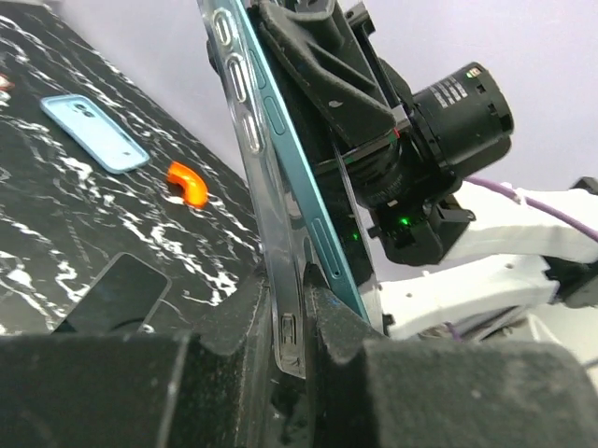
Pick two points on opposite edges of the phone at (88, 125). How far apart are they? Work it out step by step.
Actual span: about 16.3 cm
Endpoints: (58, 96), (134, 168)
Apparent span = sqrt((134 - 58)^2 + (168 - 96)^2) = 105 px
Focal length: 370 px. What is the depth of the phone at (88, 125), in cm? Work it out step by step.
Depth = focal length * actual span / apparent span = 370 * 16.3 / 105 = 57.4 cm
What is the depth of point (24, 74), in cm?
54.6
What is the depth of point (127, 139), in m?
0.584
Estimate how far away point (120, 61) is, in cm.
72.6
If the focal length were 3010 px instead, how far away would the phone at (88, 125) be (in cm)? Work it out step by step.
Depth = focal length * actual span / apparent span = 3010 * 16.3 / 105 = 467.3 cm
